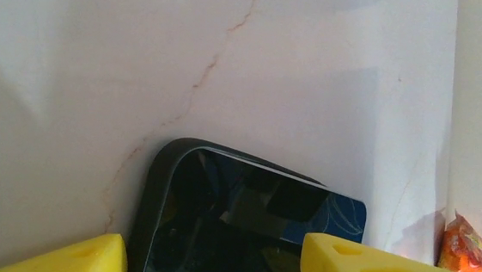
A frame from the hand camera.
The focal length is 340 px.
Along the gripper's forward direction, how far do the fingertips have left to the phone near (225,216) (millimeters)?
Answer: 20 millimeters
